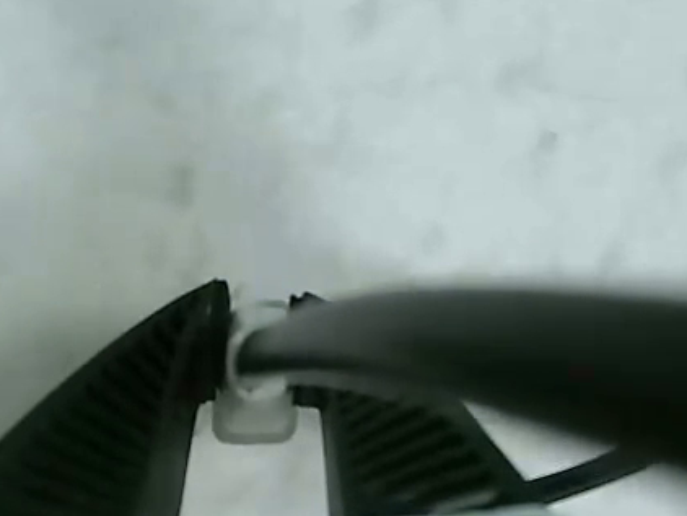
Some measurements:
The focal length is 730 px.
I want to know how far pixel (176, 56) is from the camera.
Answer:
It's roughly 18.0 cm from the lens.
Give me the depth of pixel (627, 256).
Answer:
Somewhere near 17.6 cm.
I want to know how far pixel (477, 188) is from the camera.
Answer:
17.7 cm from the camera.
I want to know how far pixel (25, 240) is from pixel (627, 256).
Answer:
The distance is about 14.1 cm.
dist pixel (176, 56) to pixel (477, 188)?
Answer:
About 8.1 cm, straight-line.
